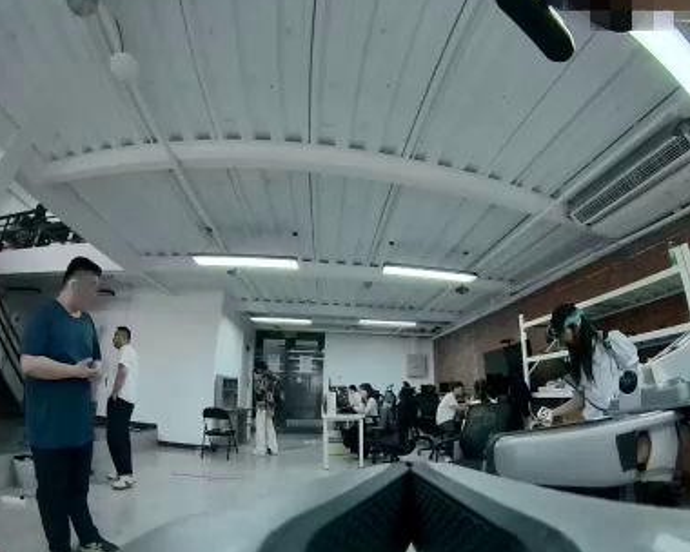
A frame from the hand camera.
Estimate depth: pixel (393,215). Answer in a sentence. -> The depth of pixel (393,215) is 2991 millimeters.
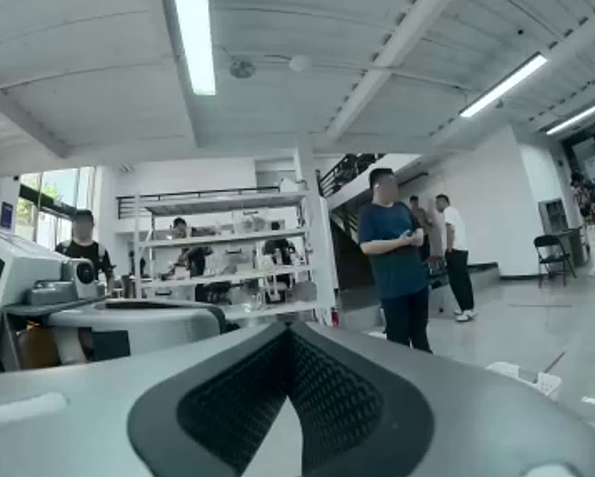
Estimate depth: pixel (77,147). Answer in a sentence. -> The depth of pixel (77,147) is 2763 millimeters.
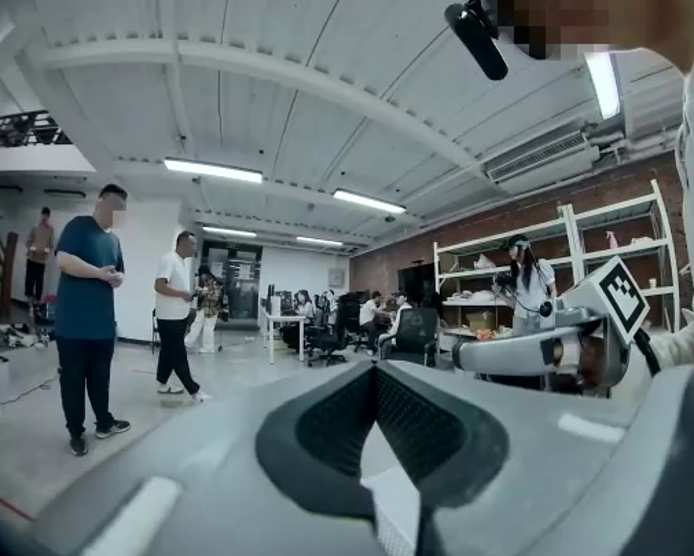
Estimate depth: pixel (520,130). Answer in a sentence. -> The depth of pixel (520,130) is 1533 millimeters.
